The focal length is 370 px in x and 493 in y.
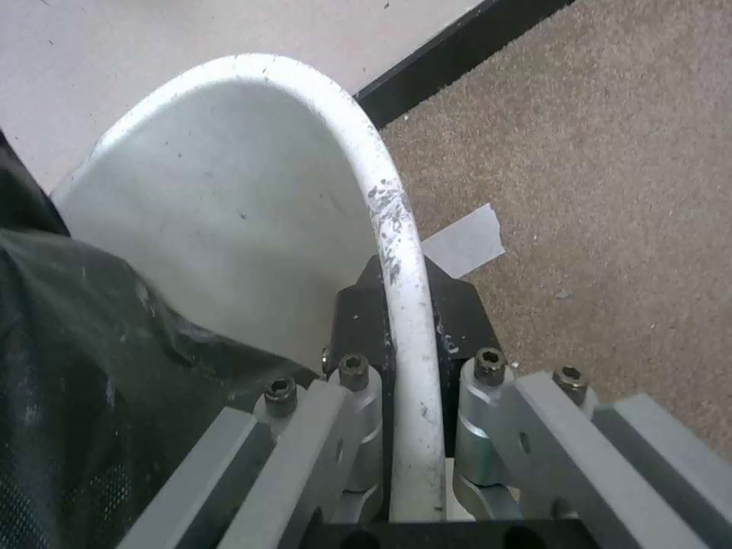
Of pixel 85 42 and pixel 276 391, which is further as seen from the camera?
pixel 85 42

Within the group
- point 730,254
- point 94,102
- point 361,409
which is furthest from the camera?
point 94,102

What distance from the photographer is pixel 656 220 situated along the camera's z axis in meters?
0.33

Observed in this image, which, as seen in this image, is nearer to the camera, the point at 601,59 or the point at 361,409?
the point at 361,409

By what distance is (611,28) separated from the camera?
40.1 centimetres

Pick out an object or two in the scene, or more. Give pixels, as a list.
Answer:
- trash bag (69,366)
- trash bin (228,191)

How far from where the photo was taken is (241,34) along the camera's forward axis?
0.41 metres

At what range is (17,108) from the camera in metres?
0.40

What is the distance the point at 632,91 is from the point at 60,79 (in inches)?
23.63

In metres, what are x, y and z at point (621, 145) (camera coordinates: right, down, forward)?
(0.251, -0.096, 0.359)

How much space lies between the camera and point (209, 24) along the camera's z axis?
397mm

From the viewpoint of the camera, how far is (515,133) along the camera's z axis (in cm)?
41.2

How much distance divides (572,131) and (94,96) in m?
0.53

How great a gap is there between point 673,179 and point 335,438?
1.294 ft

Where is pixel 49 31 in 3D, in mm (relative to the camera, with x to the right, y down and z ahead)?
(-314, -182, 366)

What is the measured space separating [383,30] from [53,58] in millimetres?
354

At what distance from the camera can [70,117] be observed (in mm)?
423

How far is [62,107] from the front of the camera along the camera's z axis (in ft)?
1.36
